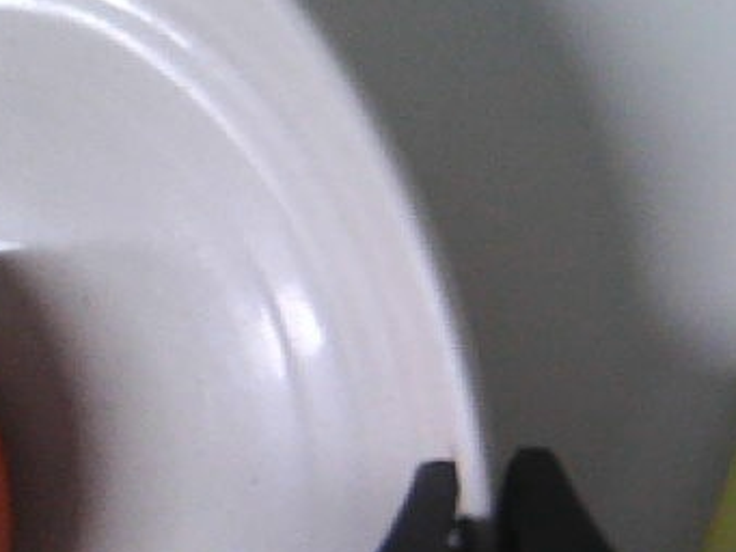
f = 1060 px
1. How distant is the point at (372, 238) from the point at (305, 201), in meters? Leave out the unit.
0.014
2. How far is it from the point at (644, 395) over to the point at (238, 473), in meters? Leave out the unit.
0.060
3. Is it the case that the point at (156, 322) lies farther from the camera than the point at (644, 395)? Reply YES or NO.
YES
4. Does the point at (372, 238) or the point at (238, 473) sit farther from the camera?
point at (238, 473)
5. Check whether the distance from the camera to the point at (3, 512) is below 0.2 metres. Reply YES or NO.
YES
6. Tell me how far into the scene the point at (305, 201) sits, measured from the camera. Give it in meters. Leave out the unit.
0.143
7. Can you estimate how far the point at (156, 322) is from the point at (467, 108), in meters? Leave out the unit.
0.057
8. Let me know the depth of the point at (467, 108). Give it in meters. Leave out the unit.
0.164
